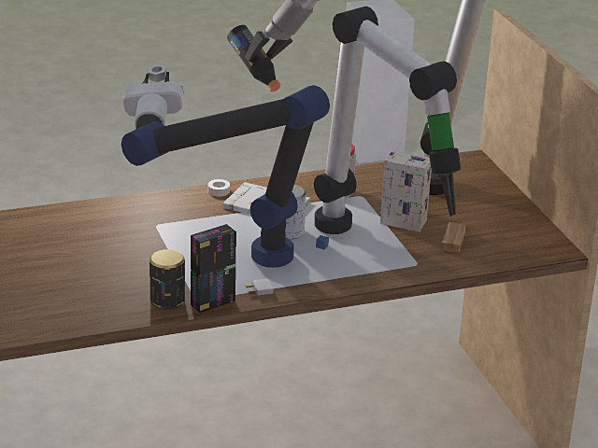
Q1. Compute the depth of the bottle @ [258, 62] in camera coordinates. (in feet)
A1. 11.5

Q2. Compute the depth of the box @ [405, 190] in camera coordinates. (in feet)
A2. 11.1

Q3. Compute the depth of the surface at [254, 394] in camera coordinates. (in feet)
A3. 12.7

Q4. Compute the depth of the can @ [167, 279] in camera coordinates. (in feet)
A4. 10.0

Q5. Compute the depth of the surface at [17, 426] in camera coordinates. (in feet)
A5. 12.2

